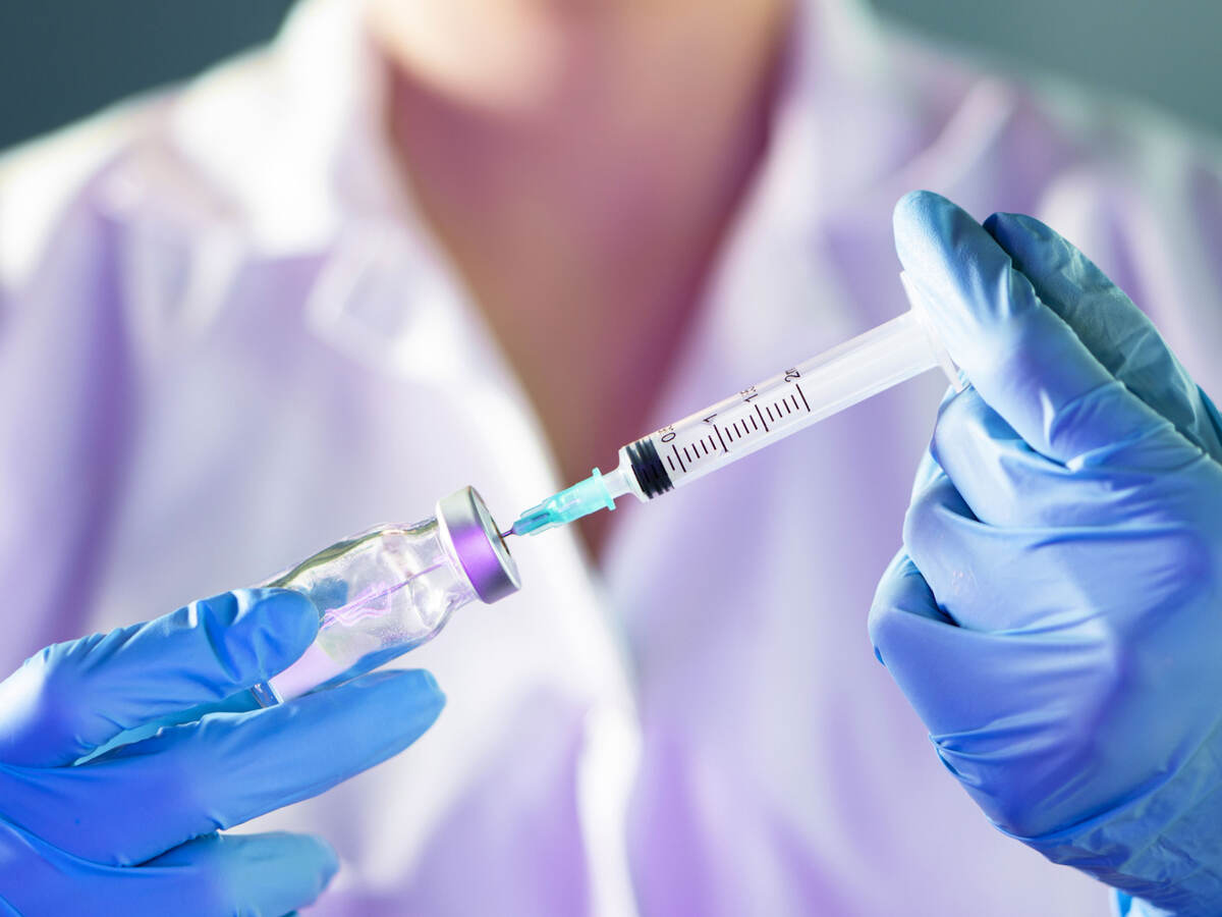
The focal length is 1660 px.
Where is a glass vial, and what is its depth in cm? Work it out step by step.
Location: (392, 592)
Endpoints: (251, 690), (495, 526)
Span in pixels = sqrt((495 - 251)^2 + (690 - 526)^2) = 294 px
Physical span: about 5.2 cm
Distance = focal length * physical span / span in pixels = 1660 * 5.2 / 294 = 29.4 cm
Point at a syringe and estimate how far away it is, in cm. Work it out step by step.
Location: (756, 417)
Endpoints: (509, 531), (935, 332)
Span in pixels = sqrt((935 - 509)^2 + (531 - 332)^2) = 470 px
Physical span: about 8.4 cm
Distance = focal length * physical span / span in pixels = 1660 * 8.4 / 470 = 29.7 cm
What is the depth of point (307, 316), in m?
0.398
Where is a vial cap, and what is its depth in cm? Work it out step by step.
Location: (478, 545)
Endpoints: (452, 493), (503, 597)
Span in pixels = sqrt((503 - 452)^2 + (597 - 493)^2) = 116 px
Physical span: about 1.9 cm
Distance = focal length * physical span / span in pixels = 1660 * 1.9 / 116 = 27.2 cm
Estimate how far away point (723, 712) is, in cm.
36.4
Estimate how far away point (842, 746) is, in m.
0.361
